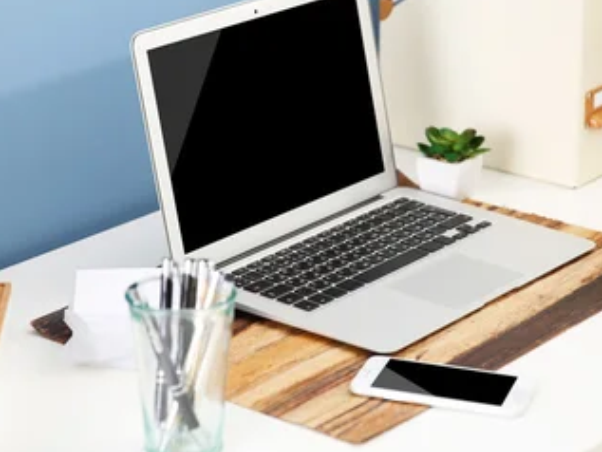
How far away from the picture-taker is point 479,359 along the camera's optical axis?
1213 millimetres

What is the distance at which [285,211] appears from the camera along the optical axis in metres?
1.44

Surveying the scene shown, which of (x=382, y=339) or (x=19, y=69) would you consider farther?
(x=19, y=69)

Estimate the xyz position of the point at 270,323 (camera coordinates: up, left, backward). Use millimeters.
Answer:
(-85, 26, -1295)

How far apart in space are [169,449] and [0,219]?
1.59 ft

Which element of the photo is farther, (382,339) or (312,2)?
(312,2)

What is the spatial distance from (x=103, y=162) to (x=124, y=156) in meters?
0.03

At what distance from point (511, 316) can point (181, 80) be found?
1.20ft

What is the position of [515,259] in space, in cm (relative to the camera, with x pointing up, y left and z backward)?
(-3, -20, -139)

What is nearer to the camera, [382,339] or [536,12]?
[382,339]

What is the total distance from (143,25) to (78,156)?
155 millimetres

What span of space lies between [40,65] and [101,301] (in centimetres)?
32

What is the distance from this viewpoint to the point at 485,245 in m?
1.43

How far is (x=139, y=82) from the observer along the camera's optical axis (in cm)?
131

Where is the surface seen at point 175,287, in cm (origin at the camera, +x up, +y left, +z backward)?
(-5, 9, -111)

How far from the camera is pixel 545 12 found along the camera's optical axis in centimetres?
154

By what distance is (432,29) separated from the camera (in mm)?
1636

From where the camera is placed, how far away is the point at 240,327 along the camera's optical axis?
1290mm

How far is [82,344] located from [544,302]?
0.40m

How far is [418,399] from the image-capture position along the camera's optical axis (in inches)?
44.9

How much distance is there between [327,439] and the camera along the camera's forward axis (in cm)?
110
